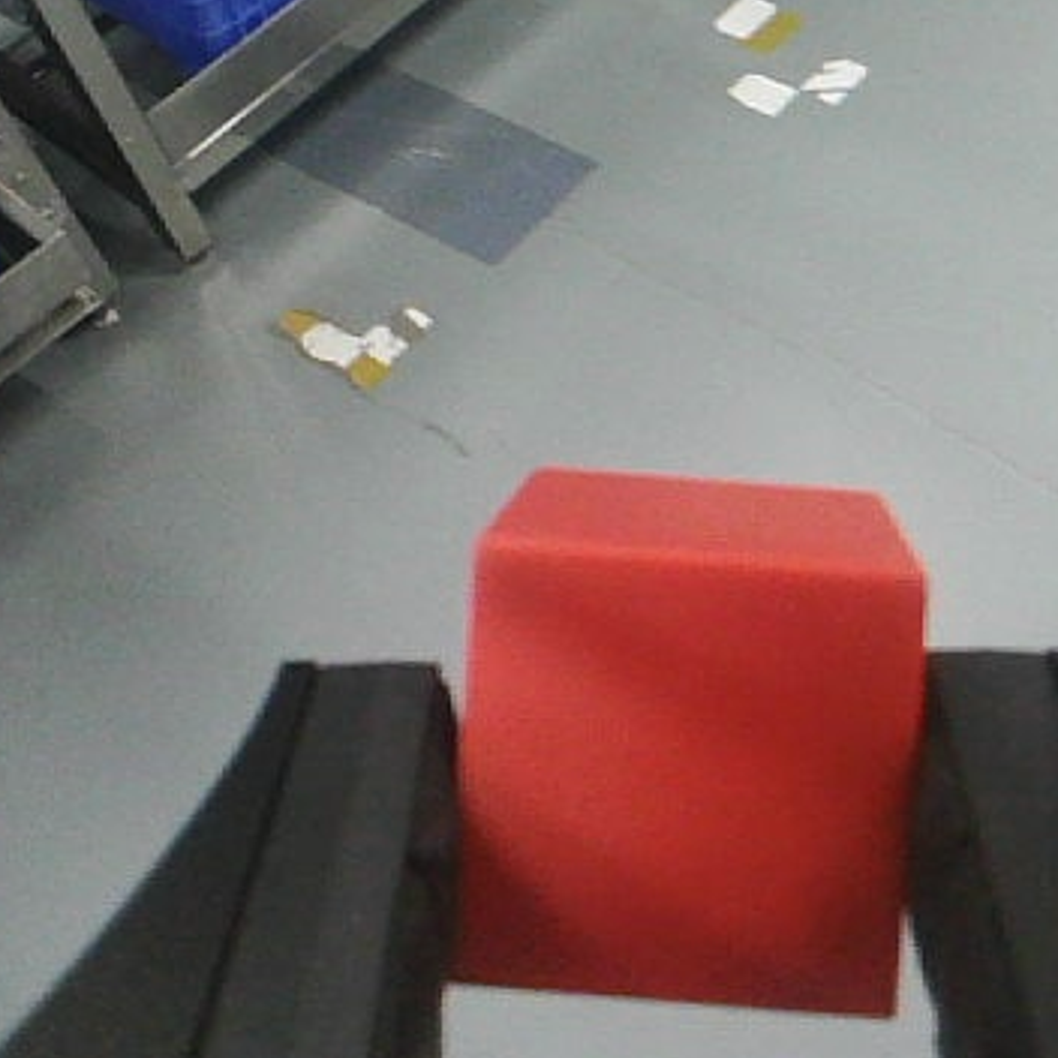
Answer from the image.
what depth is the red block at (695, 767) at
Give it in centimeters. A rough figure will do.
roughly 10 centimeters

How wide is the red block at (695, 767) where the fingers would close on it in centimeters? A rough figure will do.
roughly 3 centimeters

